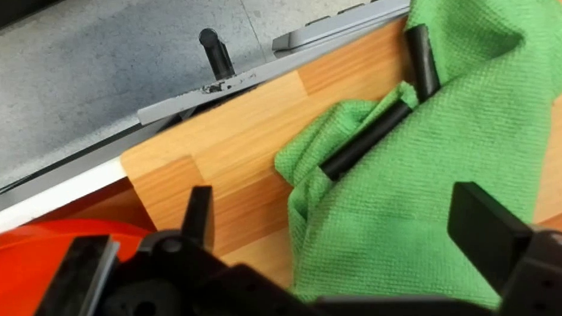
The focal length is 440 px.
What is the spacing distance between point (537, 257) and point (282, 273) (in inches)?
6.88

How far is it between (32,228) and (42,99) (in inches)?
24.70

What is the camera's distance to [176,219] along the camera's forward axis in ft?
0.818

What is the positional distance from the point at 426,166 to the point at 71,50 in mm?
756

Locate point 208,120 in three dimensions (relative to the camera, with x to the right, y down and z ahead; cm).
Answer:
(-4.0, -2.1, 23.8)

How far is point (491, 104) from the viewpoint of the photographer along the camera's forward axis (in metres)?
0.199

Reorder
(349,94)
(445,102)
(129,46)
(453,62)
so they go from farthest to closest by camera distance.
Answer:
(129,46)
(349,94)
(453,62)
(445,102)

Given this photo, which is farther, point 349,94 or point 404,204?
point 349,94

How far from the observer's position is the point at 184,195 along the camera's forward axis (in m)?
0.247

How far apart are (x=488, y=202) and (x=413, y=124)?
67 millimetres

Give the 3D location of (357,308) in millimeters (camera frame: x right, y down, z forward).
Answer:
(16, 32, 95)

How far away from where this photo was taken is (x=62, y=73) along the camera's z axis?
786 millimetres

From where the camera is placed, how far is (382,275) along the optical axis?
8.11 inches

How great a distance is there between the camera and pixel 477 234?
0.145 metres

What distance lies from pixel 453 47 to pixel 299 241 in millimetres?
123

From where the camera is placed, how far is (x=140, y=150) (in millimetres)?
238

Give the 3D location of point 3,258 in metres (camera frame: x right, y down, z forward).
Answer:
(-0.182, 0.066, 0.280)

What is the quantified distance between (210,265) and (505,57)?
6.44 inches

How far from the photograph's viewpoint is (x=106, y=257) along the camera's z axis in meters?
0.105

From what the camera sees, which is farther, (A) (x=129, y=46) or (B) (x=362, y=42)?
(A) (x=129, y=46)

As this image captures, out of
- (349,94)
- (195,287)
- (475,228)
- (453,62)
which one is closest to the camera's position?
(195,287)

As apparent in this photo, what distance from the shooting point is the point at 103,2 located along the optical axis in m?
0.765

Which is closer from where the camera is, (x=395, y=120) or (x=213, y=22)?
(x=395, y=120)
